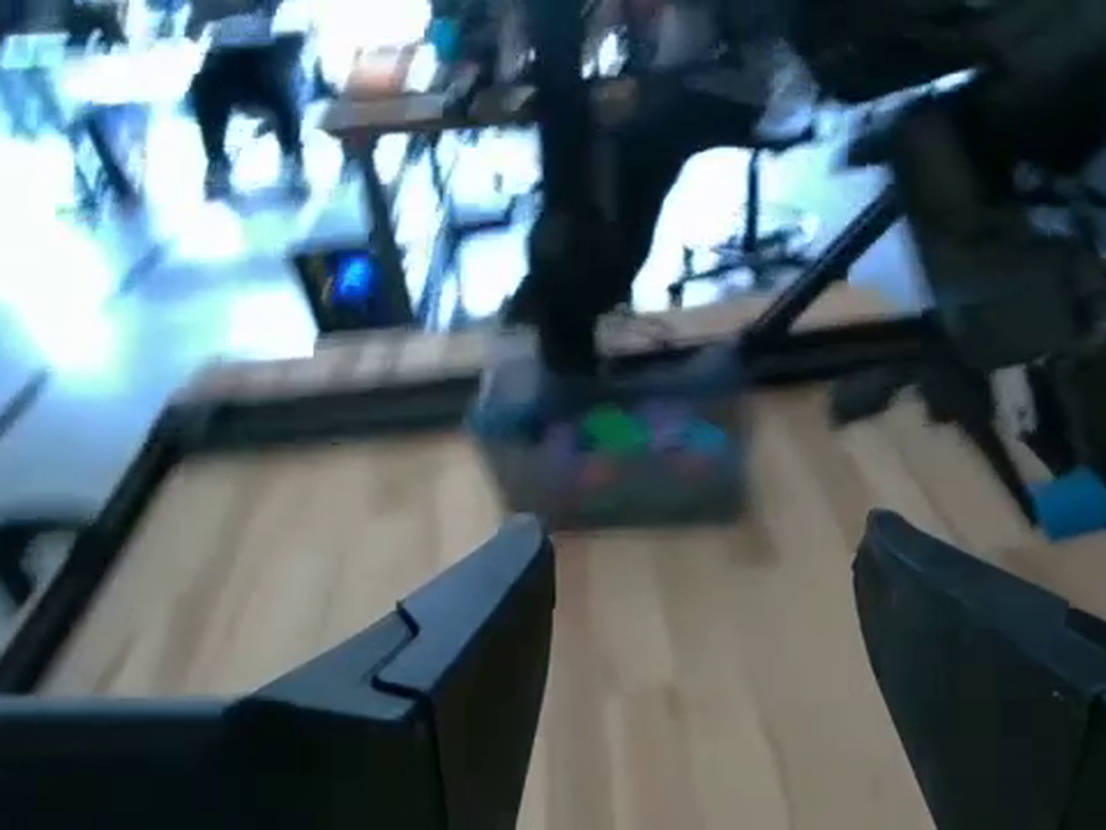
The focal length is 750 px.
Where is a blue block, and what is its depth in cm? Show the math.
Pixel: (1074, 503)
Edges: (1068, 473), (1083, 534)
Size in pixels = √((1083 − 1068)² + (534 − 473)²) = 63 px
Actual size ≈ 2.8 cm
Distance from the camera = focal length × actual size / size in pixels = 750 × 2.8 / 63 = 33.3 cm
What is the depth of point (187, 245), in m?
3.662
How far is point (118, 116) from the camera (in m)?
3.766
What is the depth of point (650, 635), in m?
0.480
